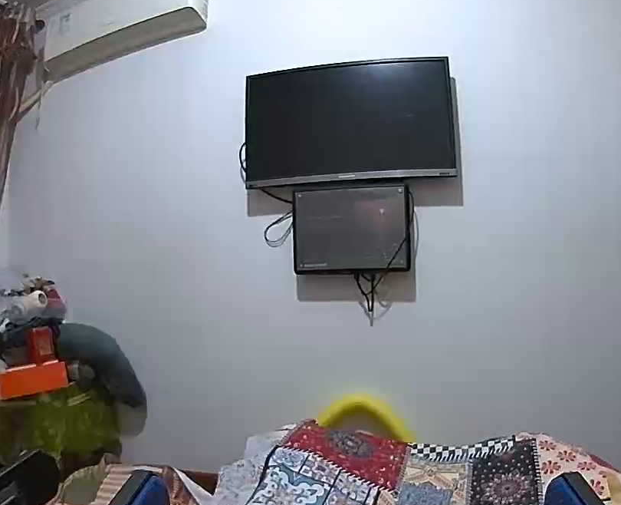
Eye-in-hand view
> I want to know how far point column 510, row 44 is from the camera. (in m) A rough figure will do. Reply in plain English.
It's 1.5 metres away.
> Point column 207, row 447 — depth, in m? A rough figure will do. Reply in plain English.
Close to 1.8 metres.
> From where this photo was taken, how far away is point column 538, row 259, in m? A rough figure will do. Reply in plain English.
Somewhere near 1.5 metres.
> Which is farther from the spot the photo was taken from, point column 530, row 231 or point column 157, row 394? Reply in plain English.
My answer is point column 157, row 394.
